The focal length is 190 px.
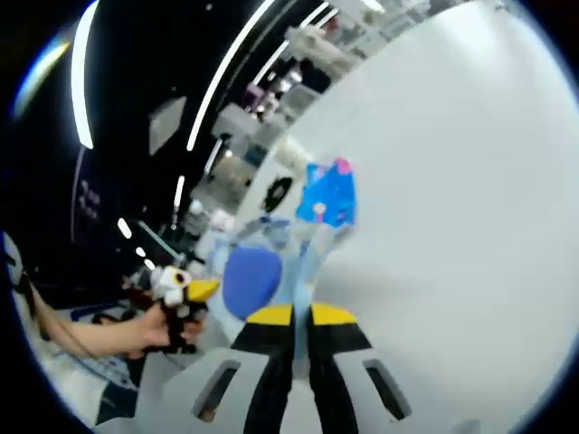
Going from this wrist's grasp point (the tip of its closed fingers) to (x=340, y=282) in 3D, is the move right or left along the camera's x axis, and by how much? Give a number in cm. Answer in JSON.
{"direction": "right", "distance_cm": 2.9}

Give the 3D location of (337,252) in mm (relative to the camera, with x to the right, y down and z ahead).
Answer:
(42, 36, 206)

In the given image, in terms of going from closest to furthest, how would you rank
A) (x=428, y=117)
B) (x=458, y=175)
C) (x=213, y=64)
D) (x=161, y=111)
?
(x=458, y=175)
(x=428, y=117)
(x=161, y=111)
(x=213, y=64)

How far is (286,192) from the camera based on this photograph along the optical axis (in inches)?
17.41

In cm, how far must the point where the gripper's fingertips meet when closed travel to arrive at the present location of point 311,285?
2.3

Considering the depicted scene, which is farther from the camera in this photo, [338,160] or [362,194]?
[338,160]

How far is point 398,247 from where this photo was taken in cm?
14.6

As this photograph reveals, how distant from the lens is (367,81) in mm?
426

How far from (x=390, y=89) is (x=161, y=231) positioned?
600.0 cm

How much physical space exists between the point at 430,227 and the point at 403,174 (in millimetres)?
76

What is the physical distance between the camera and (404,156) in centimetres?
18.9

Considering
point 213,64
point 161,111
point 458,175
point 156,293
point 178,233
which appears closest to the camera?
point 458,175

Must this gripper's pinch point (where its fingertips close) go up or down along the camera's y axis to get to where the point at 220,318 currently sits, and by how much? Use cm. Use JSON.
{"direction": "down", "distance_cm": 5.7}

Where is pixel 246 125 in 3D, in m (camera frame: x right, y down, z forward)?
(-1.482, -2.647, 4.798)

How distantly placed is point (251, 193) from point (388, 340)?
858 millimetres

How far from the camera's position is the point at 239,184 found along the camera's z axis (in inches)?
203.16

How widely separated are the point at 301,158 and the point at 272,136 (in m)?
2.733

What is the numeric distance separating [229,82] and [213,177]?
9.205 feet

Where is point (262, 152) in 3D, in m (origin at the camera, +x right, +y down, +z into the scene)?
(-0.691, -1.270, 3.444)

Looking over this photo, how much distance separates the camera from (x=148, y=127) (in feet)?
6.854

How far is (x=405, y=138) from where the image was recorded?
200mm

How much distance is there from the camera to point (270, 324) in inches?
3.15

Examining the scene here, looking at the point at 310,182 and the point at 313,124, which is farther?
the point at 313,124

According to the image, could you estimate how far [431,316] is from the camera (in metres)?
0.092

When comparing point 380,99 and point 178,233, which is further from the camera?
point 178,233

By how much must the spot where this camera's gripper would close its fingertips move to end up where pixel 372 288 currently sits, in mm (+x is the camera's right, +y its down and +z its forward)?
(50, 3, 19)

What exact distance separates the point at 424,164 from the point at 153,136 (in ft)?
12.066
